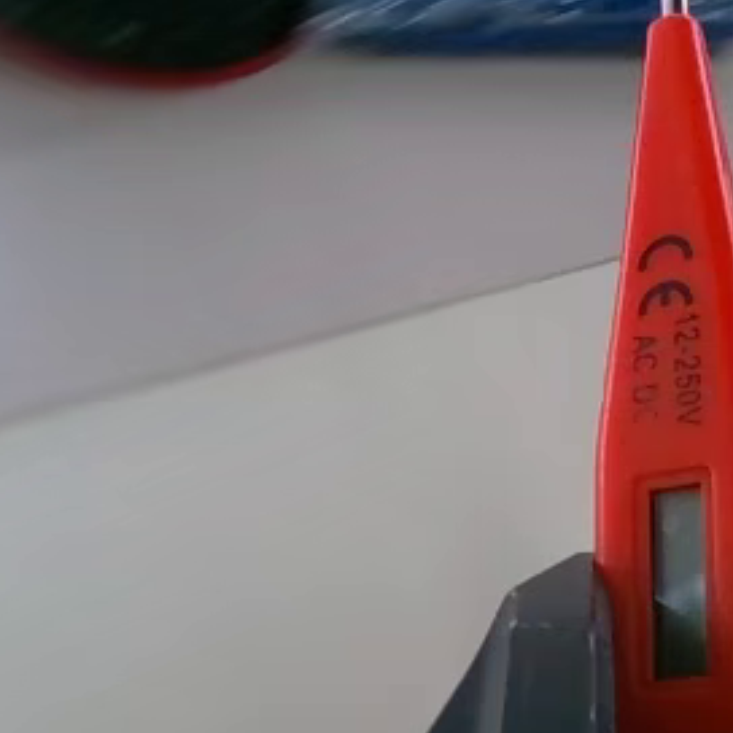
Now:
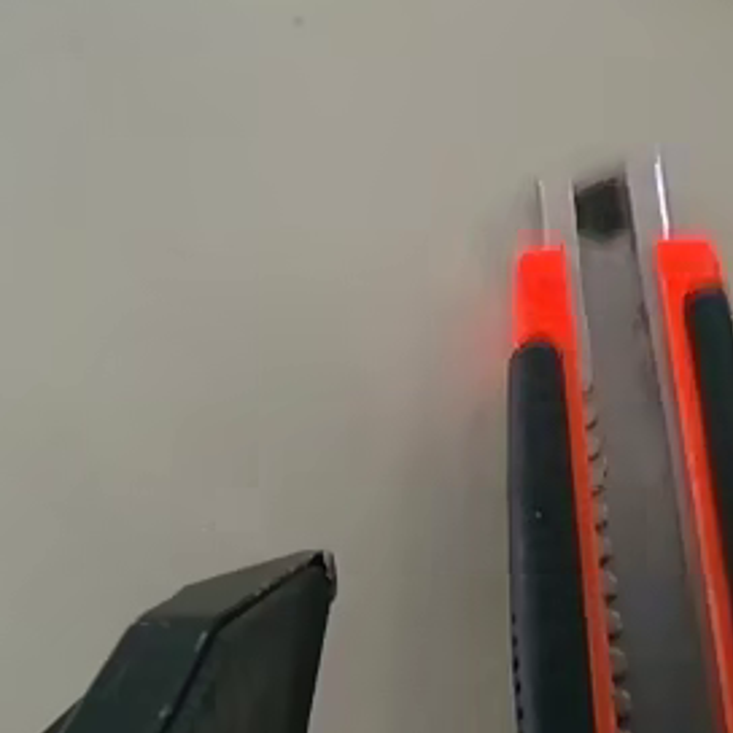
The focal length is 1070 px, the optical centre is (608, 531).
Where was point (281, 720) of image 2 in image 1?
on the gripper
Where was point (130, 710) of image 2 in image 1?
on the gripper
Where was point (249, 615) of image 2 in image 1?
on the gripper
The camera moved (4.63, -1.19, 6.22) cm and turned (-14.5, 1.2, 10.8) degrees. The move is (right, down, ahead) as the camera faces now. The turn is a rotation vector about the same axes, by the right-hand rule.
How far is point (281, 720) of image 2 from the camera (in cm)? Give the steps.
Match in image 1: it moves with the camera, so can't triangulate
Depth ≈ 8.7 cm
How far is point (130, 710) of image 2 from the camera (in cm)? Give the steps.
Match in image 1: it moves with the camera, so can't triangulate
Depth ≈ 6.7 cm
